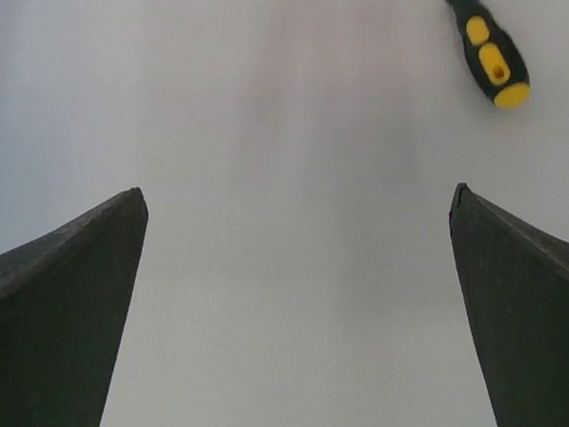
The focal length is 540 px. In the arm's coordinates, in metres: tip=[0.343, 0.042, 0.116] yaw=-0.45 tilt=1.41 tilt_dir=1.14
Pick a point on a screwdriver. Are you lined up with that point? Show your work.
Screwdriver: at (493, 59)
Going straight down, the gripper lands at: (321, 297)
Offset right in the image ≈ 0.089 m
Offset up in the image ≈ 0.108 m
Image right, in the arm's axes = (cos(yaw), sin(yaw)) = (cos(-0.45), sin(-0.45)) = (0.900, -0.435)
Image up, in the arm's axes = (-sin(yaw), cos(yaw)) = (0.435, 0.900)
Move = offset right · image right + offset up · image up = 0.089 · (0.900, -0.435) + 0.108 · (0.435, 0.900) = (0.127, 0.058) m
Target = tip + move = (0.343, 0.042) + (0.127, 0.058) = (0.470, 0.100) m
Distance to move = √(0.127² + 0.058²) = 0.140 m
Lined up (within 0.02 m)? 0.140 ≥ 0.02, so no
